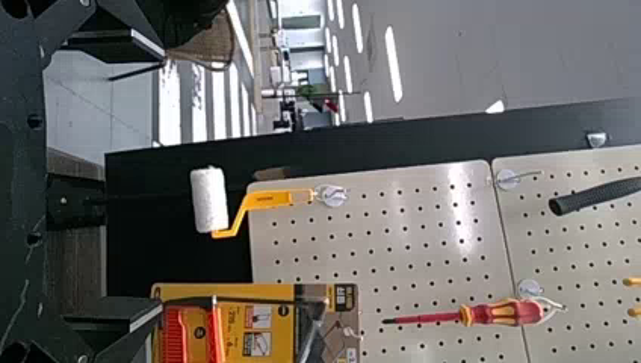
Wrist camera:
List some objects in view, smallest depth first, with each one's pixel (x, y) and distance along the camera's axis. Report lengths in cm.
- red yellow screwdriver: [507, 312], 39.8 cm
- white paint roller: [209, 192], 41.7 cm
- yellow tool package: [200, 322], 42.4 cm
- black tube: [560, 206], 44.7 cm
- beige pegboard: [581, 259], 50.6 cm
- beige pegboard: [425, 239], 51.1 cm

